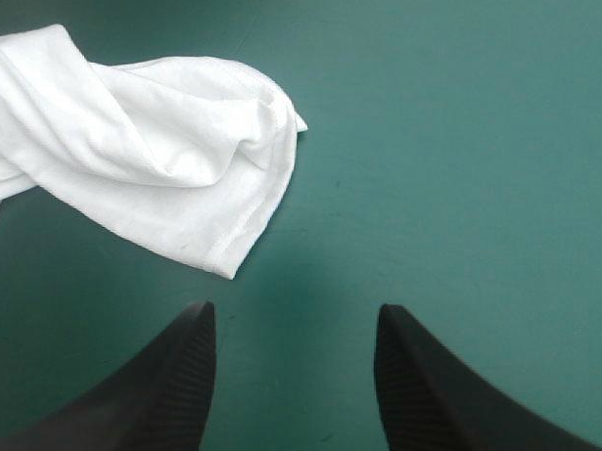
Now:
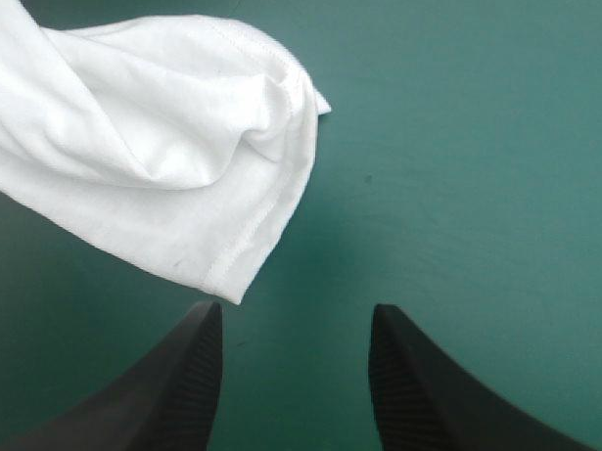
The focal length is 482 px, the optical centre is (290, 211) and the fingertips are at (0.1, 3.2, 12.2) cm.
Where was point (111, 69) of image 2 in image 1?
[140, 93]
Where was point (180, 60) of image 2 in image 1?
[193, 88]
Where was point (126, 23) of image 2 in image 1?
[153, 61]
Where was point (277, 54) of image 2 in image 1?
[267, 85]
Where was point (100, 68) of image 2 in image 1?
[132, 93]
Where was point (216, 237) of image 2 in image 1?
[215, 227]
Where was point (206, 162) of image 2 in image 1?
[210, 166]
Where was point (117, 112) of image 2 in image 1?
[143, 127]
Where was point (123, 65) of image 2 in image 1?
[150, 90]
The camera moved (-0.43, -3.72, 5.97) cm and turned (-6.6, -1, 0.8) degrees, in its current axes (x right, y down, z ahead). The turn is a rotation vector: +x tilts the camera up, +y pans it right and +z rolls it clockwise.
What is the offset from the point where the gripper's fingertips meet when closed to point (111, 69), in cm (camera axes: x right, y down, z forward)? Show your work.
Same point in image 1: (140, 93)
Lens distortion: small
With the camera's turn undone = (140, 93) rotated by (6.6, 1, -0.8) degrees = (142, 35)
Parallax in y = 35 - 69 = -34 px
Pixels from centre = 35 - 211 = -176 px
Depth = (focal length * move down - pixels from centre * move ahead) / parallax = (482 * (-3.72) - (-176) * 5.97) / (-34) = (-1793.04 - (-1050.72)) / (-34) = -742.32 / (-34) = 21.8 cm
Right of the camera: about -8.0 cm
Down from the camera: about -6.3 cm
Offset = (right, down, depth) - fingertips = (-8.0, -6.3, 21.8) - (0.1, 3.2, 12.2) = (-8.1, -9.5, 9.6) cm
Would closing now pinch that exact spot? no
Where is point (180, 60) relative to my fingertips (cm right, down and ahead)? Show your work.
Same point in image 1: (193, 88)
Lens distortion: small
With the camera's turn undone = (193, 88) rotated by (6.6, 1, -0.8) degrees = (196, 29)
Parallax in y = 29 - 60 = -31 px
Pixels from centre = 29 - 211 = -182 px
Depth = (focal length * move down - pixels from centre * move ahead) / parallax = (482 * (-3.72) - (-182) * 5.97) / (-31) = (-1793.04 - (-1086.54)) / (-31) = -706.5 / (-31) = 22.8 cm
Right of the camera = (x - centre x) * depth / focal length = (180 - 290) * 22.8 / 482 = -5.2 cm
Down from the camera = (y - centre y) * depth / focal length = (60 - 211) * 22.8 / 482 = -7.1 cm
Offset = (right, down, depth) - fingertips = (-5.2, -7.1, 22.8) - (0.1, 3.2, 12.2) = (-5.3, -10.3, 10.6) cm
Would closing now pinch that exact spot? no
